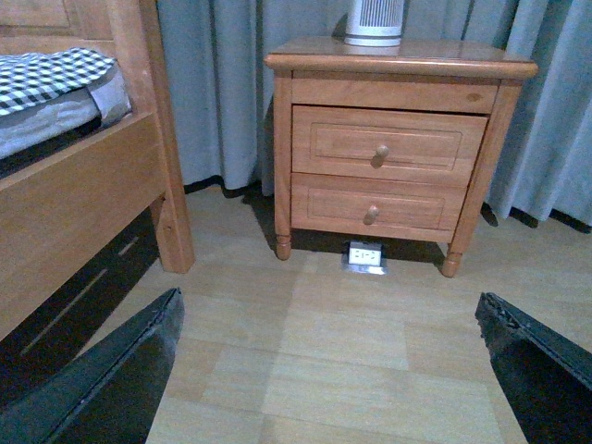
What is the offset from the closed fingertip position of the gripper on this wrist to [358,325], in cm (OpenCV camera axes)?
(12.2, 18.2, 66.7)

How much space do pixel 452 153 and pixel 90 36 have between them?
0.68 meters

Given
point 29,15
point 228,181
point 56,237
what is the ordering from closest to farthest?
point 56,237
point 29,15
point 228,181

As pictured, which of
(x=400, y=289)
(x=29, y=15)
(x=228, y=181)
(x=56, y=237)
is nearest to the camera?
(x=56, y=237)

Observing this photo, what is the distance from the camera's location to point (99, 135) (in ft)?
1.84

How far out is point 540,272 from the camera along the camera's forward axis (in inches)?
36.83

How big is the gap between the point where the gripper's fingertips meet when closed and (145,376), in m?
0.05

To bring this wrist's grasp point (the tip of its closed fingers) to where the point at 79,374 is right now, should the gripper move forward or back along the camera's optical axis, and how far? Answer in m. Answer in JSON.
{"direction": "back", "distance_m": 0.034}

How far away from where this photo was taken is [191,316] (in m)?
0.78

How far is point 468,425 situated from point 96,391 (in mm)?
674

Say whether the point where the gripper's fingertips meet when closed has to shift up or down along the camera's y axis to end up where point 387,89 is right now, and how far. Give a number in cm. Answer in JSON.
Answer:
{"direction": "up", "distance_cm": 27.3}

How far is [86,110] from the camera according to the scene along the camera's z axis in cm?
53.7

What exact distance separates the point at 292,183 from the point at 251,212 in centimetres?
41.2

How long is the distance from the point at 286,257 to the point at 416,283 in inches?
12.75

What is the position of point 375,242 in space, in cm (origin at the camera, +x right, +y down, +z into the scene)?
(21.0, 4.1, 98.1)

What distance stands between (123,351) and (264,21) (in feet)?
3.08

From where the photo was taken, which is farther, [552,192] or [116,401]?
[552,192]

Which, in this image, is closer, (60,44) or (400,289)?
(60,44)

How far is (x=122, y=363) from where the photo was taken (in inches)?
2.83

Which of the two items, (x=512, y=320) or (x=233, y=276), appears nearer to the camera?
(x=512, y=320)

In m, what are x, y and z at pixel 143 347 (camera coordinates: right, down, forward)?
(-0.033, 0.026, 0.079)

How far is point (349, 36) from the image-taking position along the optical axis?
32.04 inches

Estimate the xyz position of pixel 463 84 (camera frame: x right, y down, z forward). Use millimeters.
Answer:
(297, -252, 648)

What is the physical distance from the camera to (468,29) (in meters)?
0.85

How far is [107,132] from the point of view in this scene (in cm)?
57.5

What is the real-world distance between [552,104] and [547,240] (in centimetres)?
39.6

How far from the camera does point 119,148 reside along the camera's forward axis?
59.5cm
